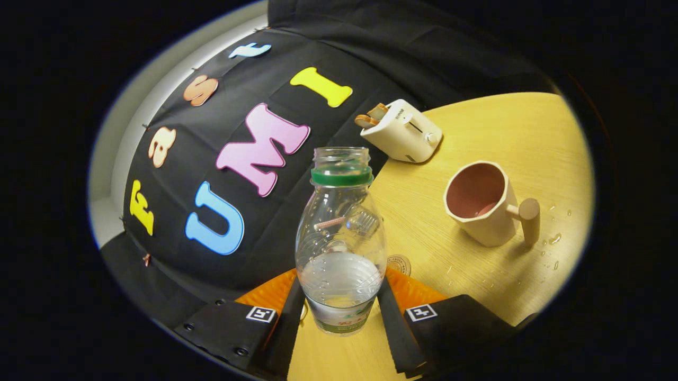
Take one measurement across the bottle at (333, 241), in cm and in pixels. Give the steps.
Physical size ≈ 5.3 cm
Opposite edges: (296, 241), (385, 241)
Size in the image = 385 - 296 = 89 px
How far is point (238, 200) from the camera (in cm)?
61.2
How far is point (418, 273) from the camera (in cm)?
24.4
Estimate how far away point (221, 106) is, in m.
0.56
